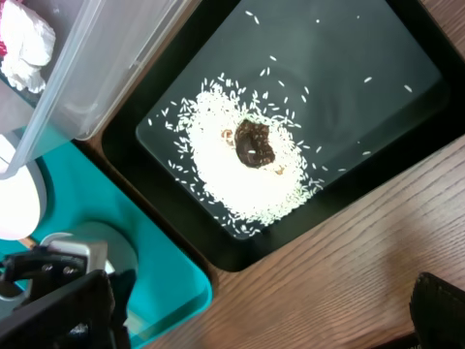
Query: Please report the distance between the fingertips and the black tray at 433,117. Give it in centimetres.
Result: 21
Query: how much do i slide the jaws over and up or down so they're lined up on the teal tray at 172,291
Give it in centimetres.
Result: left by 12 and down by 24
Query: Forward distance along the gripper's pointing direction, fingertips to the teal tray at 172,291? Give it in centimetres.
Result: 24
